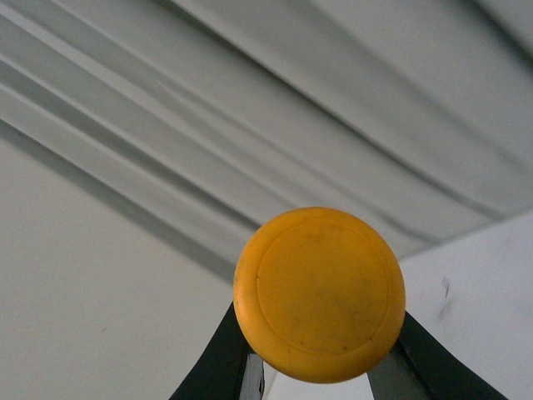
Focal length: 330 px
**Looking at the picture, what's the actual width of the yellow button at pixel (319, 292)?**
About 3.6 centimeters, judging by the image.

